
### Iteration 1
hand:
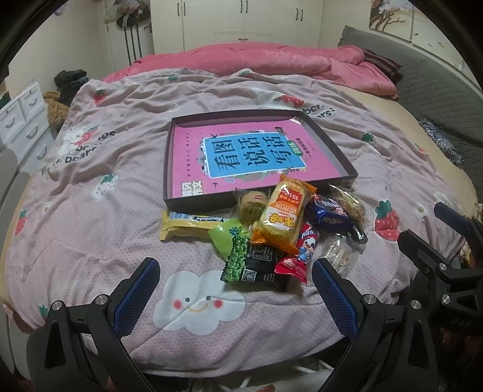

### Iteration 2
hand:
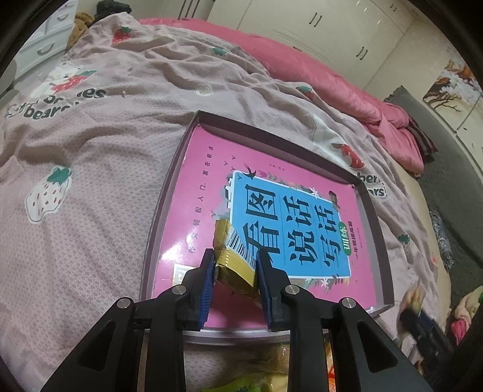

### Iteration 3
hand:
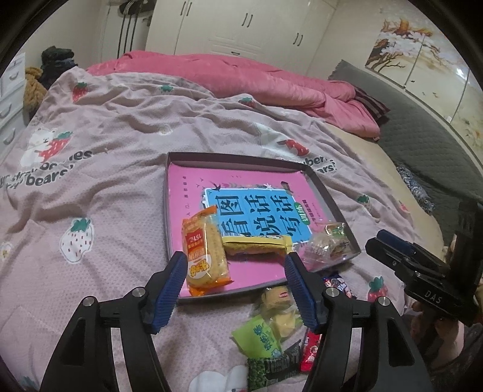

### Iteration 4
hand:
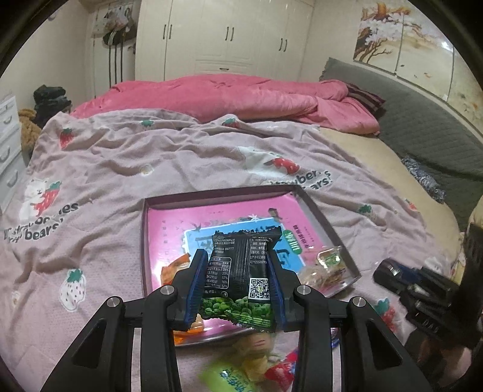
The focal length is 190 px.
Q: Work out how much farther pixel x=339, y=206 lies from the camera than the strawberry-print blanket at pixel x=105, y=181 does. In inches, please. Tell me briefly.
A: Approximately 2.7 inches.
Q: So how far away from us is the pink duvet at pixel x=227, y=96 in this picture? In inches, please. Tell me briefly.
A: About 25.3 inches from the camera.
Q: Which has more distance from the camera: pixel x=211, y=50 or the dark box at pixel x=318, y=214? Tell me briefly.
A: Farther: pixel x=211, y=50
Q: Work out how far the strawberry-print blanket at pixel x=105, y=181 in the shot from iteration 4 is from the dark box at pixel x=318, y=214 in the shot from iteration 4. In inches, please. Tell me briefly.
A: About 16.7 inches.
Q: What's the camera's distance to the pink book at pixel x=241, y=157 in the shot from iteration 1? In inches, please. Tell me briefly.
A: About 12.2 inches from the camera.
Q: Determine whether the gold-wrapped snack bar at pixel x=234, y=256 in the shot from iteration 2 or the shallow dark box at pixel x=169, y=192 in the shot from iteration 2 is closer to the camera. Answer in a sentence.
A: The gold-wrapped snack bar is nearer the lens.
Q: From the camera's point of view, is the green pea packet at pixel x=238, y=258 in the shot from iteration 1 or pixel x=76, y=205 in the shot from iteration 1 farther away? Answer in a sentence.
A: It's pixel x=76, y=205 in the shot from iteration 1.
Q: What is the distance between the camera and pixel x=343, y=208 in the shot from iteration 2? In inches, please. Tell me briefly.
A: Approximately 10.2 inches.
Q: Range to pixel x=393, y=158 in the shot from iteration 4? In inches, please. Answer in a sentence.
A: It's roughly 33.8 inches from the lens.
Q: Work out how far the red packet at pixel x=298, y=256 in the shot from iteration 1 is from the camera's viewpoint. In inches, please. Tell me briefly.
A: 7.0 inches or so.
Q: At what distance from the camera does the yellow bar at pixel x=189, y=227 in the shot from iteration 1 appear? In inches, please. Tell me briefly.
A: Depth: 8.2 inches.
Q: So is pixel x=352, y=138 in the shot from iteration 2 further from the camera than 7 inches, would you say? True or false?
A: true
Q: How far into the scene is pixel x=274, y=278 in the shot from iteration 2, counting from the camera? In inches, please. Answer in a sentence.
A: Its depth is about 3.5 inches.
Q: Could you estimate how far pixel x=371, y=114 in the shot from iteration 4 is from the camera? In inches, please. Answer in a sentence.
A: It's about 41.7 inches away.
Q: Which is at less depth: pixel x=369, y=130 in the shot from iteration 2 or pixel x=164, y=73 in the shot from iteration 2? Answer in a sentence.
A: Pretty sure it's pixel x=164, y=73 in the shot from iteration 2.
